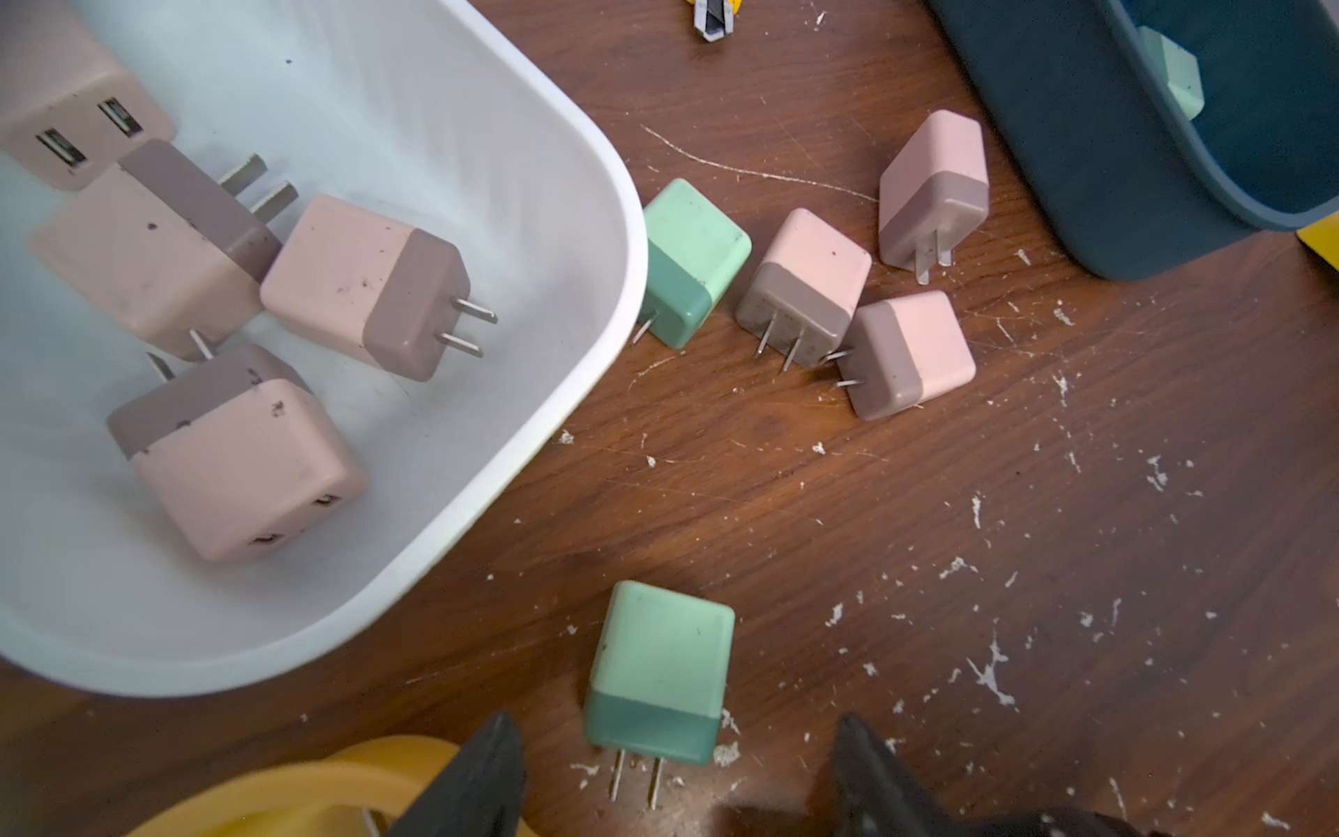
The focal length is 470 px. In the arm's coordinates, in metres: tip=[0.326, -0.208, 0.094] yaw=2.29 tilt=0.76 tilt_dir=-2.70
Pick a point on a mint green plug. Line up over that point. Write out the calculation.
Mint green plug: at (662, 658)
Going straight down, the gripper lands at: (630, 679)
Error right in the picture ≈ 0.010 m
Error up in the picture ≈ 0.006 m
Picture right, in the arm's axes = (cos(yaw), sin(yaw)) = (cos(2.29), sin(2.29)) = (-0.659, 0.752)
Picture up, in the arm's axes = (-sin(yaw), cos(yaw)) = (-0.752, -0.659)
Move = error right · picture right + error up · picture up = 0.010 · (-0.659, 0.752) + 0.006 · (-0.752, -0.659) = (-0.011, 0.004) m
Target = tip + move = (0.326, -0.208) + (-0.011, 0.004) = (0.315, -0.204) m
Distance to move = √((-0.011)² + 0.004²) = 0.012 m
Lined up to begin with (within 0.02 m)? 0.012 < 0.02, so yes
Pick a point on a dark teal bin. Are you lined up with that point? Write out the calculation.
Dark teal bin: at (1155, 187)
Going straight down, the gripper lands at: (630, 679)
Error right in the picture ≈ 0.226 m
Error up in the picture ≈ 0.185 m
Picture right, in the arm's axes = (cos(yaw), sin(yaw)) = (cos(2.29), sin(2.29)) = (-0.659, 0.752)
Picture up, in the arm's axes = (-sin(yaw), cos(yaw)) = (-0.752, -0.659)
Move = error right · picture right + error up · picture up = 0.226 · (-0.659, 0.752) + 0.185 · (-0.752, -0.659) = (-0.288, 0.048) m
Target = tip + move = (0.326, -0.208) + (-0.288, 0.048) = (0.038, -0.160) m
Distance to move = √((-0.288)² + 0.048²) = 0.292 m
Lined up (within 0.02 m)? 0.292 ≥ 0.02, so no
